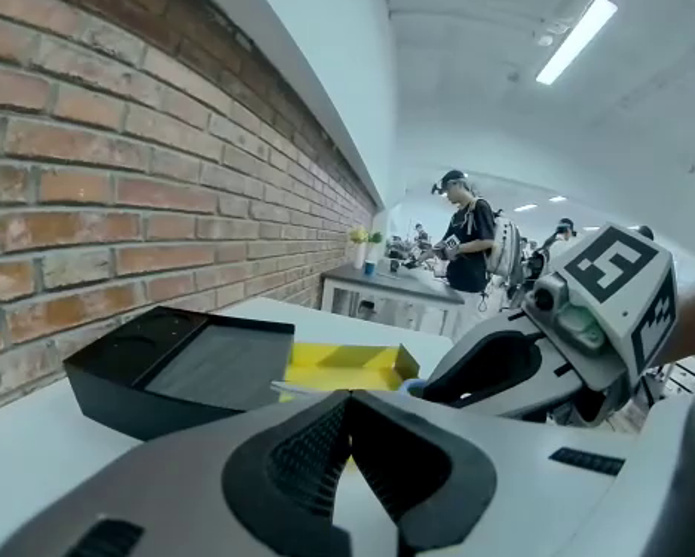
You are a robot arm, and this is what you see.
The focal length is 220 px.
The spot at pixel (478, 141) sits 247.5 cm from the camera.
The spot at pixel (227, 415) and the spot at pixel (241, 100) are 64.3 cm apart.
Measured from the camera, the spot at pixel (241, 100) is 43.8 cm away.
